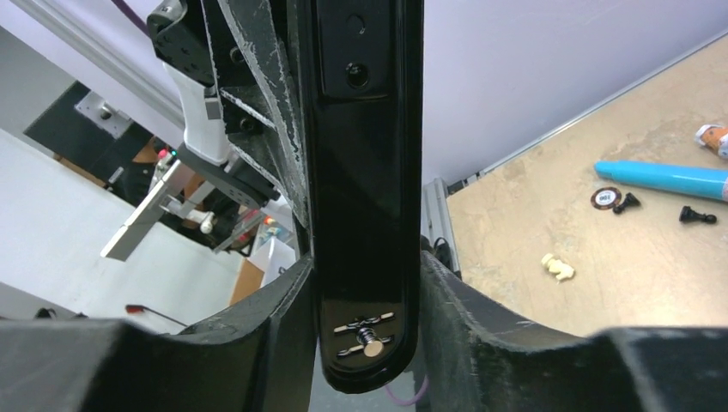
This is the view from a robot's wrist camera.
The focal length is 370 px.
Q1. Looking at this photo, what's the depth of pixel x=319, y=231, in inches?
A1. approx. 4.3in

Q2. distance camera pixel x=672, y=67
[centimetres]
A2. approx. 59.9cm

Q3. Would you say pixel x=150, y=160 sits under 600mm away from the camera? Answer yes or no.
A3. no

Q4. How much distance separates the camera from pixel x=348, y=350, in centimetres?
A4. approx. 12.1cm

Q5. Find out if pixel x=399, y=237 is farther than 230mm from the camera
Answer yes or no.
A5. no

